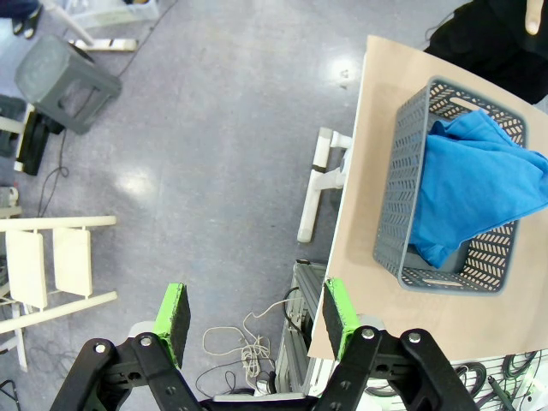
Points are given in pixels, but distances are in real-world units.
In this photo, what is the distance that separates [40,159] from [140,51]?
29.79 inches

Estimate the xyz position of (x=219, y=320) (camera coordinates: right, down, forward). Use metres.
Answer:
(-0.251, 0.524, 1.357)

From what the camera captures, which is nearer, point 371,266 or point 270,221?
point 371,266

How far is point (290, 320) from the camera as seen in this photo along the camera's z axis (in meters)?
1.261

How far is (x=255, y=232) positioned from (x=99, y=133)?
0.890m

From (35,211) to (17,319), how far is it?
0.711 metres

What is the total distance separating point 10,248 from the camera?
2.939ft

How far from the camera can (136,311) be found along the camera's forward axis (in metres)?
1.340

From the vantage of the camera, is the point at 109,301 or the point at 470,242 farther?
the point at 109,301

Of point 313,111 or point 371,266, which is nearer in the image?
point 371,266

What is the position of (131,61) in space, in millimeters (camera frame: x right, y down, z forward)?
(-698, -715, 1292)

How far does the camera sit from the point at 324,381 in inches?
26.14

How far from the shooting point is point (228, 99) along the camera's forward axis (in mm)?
1324

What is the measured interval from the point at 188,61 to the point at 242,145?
48.8cm

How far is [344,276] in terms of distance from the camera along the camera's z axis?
508 millimetres

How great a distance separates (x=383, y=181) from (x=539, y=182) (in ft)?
0.910

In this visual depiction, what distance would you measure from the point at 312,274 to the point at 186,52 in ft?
3.742

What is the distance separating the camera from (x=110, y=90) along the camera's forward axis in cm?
120.4

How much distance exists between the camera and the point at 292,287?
4.479 feet

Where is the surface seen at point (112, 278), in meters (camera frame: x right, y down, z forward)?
(-0.778, 0.344, 1.331)

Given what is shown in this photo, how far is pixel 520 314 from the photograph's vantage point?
536 mm
